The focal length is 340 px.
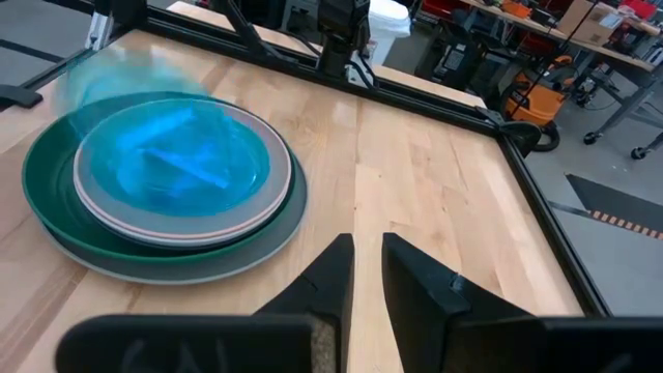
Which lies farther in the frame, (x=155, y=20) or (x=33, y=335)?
(x=155, y=20)

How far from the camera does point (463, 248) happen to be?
17.04 inches

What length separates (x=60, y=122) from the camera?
33.1cm

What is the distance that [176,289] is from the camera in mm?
289

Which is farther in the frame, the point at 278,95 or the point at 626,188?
the point at 626,188

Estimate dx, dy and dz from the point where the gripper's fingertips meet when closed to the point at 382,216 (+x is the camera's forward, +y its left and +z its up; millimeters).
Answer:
(323, -53, -16)

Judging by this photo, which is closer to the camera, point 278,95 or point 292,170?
point 292,170

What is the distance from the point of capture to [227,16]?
0.56 meters

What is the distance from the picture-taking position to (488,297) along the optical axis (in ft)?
0.21

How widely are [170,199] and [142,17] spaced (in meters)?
0.46

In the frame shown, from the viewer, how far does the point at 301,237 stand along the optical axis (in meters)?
0.37

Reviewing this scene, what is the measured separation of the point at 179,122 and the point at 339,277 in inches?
12.79

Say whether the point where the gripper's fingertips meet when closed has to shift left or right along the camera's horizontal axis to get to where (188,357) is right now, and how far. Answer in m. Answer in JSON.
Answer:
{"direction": "left", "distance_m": 0.026}

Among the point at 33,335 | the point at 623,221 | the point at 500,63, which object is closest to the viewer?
the point at 33,335

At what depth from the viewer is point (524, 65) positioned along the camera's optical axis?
9.883 feet

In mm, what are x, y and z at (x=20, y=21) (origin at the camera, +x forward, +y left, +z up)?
(2084, 1958, 1051)

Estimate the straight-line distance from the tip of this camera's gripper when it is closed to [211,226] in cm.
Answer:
21.2

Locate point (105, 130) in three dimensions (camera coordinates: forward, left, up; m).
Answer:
(0.314, 0.216, 0.056)

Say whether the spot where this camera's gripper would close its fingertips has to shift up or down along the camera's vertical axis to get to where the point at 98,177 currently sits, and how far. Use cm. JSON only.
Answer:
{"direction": "up", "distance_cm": 2.9}

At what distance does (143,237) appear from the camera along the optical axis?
26.2 centimetres

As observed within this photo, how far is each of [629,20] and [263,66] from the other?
3750 millimetres

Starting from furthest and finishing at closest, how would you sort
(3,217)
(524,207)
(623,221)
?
(623,221)
(524,207)
(3,217)

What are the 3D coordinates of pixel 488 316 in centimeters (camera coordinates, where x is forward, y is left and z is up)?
(5.7, -2.7, -2.2)

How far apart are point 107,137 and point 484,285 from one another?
1.424ft

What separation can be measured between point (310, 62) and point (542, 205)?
1.587 feet

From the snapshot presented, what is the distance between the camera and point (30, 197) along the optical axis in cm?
27.0

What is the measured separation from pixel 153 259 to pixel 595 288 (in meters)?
0.50
